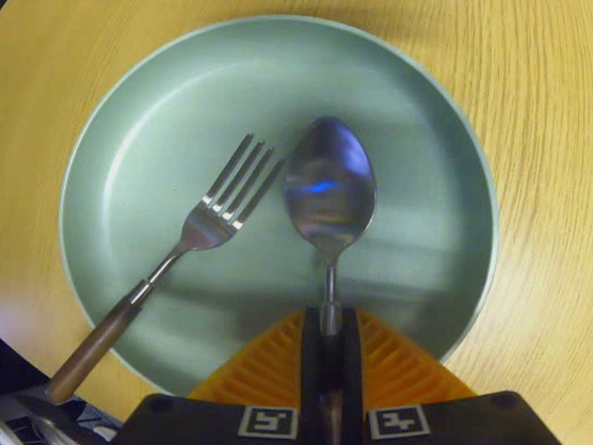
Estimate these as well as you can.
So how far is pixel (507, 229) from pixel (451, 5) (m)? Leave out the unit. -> 0.148
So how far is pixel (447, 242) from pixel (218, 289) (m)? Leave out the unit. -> 0.109
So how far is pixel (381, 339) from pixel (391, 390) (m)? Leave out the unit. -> 0.032
